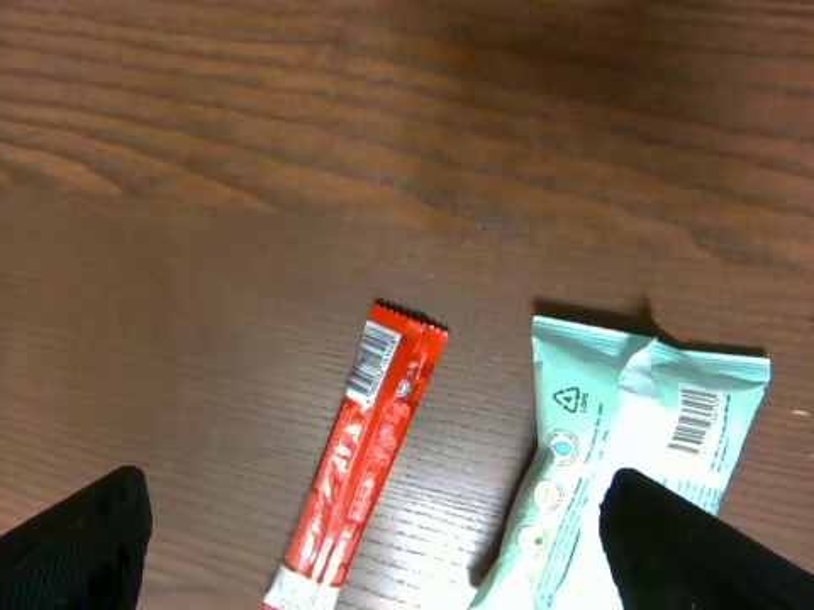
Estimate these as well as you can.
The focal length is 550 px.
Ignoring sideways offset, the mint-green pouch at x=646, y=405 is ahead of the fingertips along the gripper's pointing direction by 8.8 centimeters.
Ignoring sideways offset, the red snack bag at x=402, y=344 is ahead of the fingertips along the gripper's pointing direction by 12.5 centimeters.
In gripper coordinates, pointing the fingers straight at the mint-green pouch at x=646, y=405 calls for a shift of 9.8 centimeters to the right and 4.5 centimeters down.
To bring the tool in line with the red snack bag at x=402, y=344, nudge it right.
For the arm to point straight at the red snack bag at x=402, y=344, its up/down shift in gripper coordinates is 4.1 centimeters down.
